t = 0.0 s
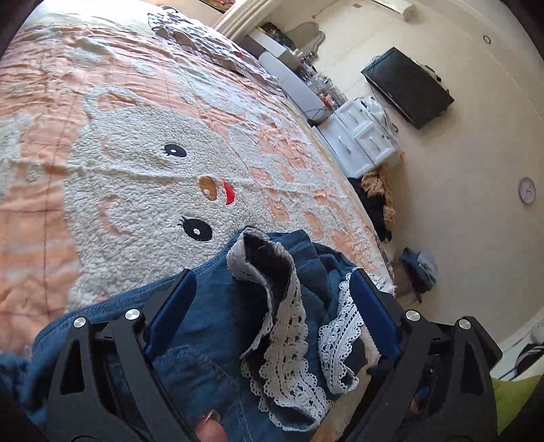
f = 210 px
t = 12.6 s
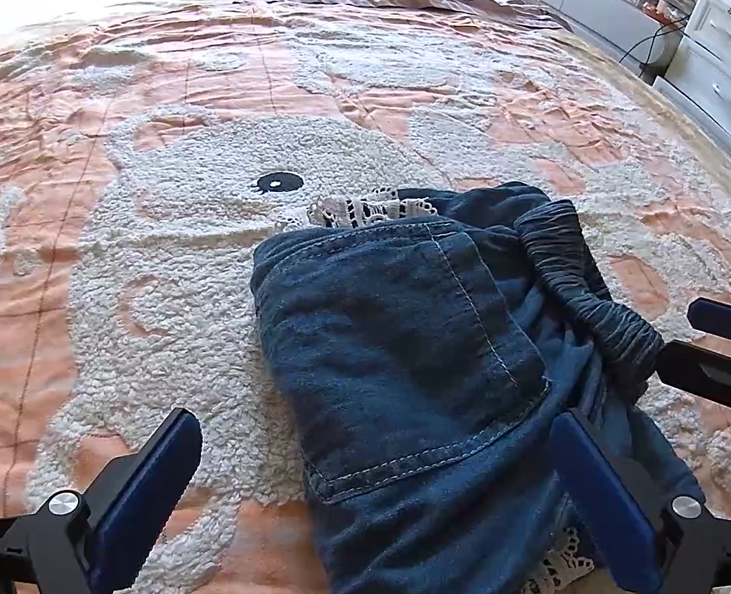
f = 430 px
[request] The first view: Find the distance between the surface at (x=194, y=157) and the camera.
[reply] 25.5 cm
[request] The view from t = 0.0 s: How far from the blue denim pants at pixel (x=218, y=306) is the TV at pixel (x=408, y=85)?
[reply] 205.8 cm
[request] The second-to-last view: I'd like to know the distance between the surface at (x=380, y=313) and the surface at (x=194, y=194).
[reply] 20.8 cm
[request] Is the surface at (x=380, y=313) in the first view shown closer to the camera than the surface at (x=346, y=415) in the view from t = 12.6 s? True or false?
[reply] true
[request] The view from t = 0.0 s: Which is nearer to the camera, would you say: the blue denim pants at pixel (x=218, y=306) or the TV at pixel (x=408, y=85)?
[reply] the blue denim pants
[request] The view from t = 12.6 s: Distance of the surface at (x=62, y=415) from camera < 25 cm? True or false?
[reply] true
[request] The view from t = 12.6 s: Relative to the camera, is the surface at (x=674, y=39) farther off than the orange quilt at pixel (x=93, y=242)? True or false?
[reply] true
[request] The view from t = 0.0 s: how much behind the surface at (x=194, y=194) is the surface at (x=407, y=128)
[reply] 118.4 cm
